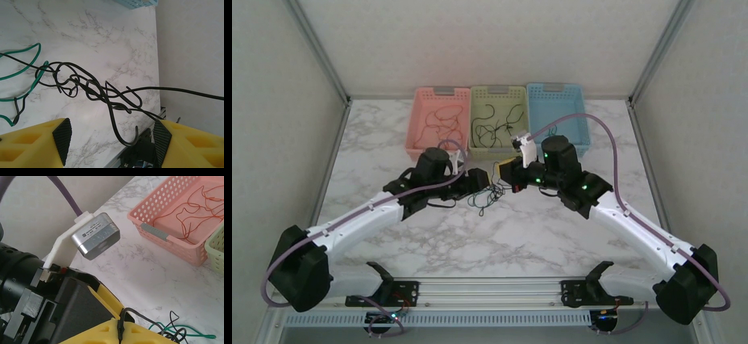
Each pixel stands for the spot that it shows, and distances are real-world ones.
**Checking: how far is the point at (31, 228) from the point at (190, 247)? Reply in plain English.**
Somewhere around 22.1 inches.

**Tell me how far into the scene the point at (31, 228) sits, measured from the camera. Reply in plain English.**
Estimated at 25.7 inches.

**From the camera's point of view, is the point at (190, 247) or the point at (103, 343) farther away? Reply in plain English.**
The point at (190, 247) is the farther one.

**I need to know which of the point at (154, 213) and the point at (165, 296) is farther from the camera. Reply in plain English.**
The farther one is the point at (154, 213).

**How far away from the viewer does the point at (213, 332) sit? Reply in plain English.**
The point at (213, 332) sits about 11.2 inches away.

